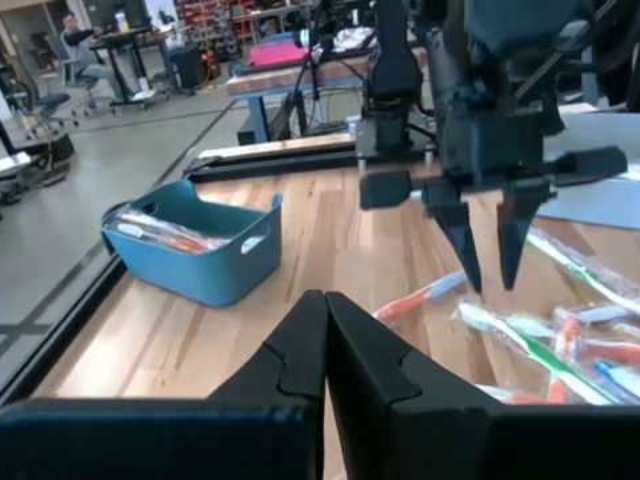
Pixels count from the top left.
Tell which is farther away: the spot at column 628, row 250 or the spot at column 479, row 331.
The spot at column 628, row 250.
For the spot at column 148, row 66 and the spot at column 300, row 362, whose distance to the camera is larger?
The spot at column 148, row 66.
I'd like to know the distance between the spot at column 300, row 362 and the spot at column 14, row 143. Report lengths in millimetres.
5099 millimeters.
